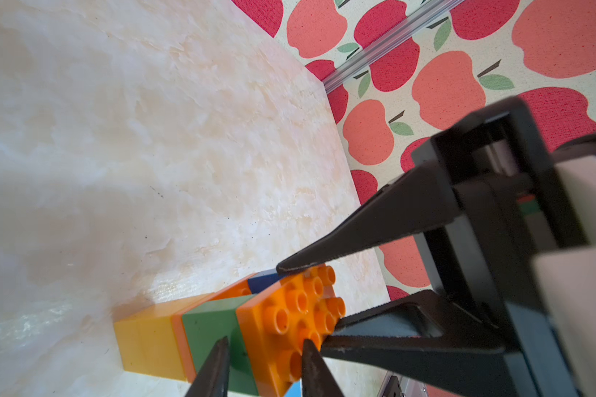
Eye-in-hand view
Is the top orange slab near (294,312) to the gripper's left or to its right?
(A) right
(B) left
A
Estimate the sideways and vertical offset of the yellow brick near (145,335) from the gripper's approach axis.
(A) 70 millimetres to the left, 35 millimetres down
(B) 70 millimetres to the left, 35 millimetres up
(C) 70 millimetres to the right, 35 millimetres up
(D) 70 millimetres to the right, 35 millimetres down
A
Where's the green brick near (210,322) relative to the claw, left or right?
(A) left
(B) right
A
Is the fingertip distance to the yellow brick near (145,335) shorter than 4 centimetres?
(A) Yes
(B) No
B
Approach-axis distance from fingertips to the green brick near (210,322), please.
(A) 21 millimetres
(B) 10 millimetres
B
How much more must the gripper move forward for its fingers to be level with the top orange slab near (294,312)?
9 millimetres
